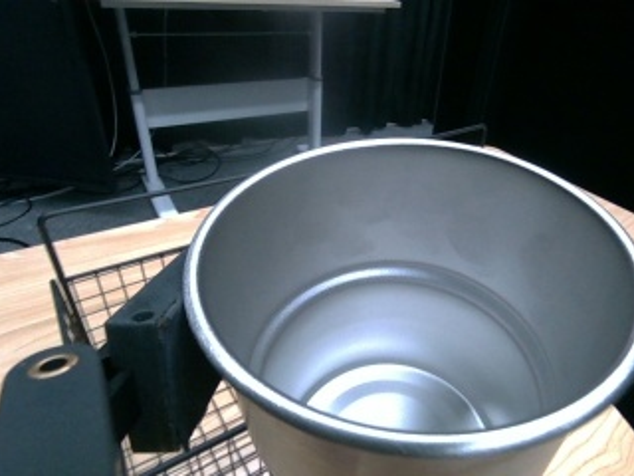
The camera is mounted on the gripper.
Which one's nearer, the point at (440,42) or the point at (46,123)?
Answer:
The point at (46,123), I think.
distance from camera to the point at (22,229)?
Answer:
The depth is 154.8 cm.
Which is the more faraway one, the point at (42,304) or the point at (341,350)?
Answer:
The farther one is the point at (42,304).
Is the point at (478,217) or is the point at (205,336) the farther one from the camera?
Answer:
That's the point at (478,217).
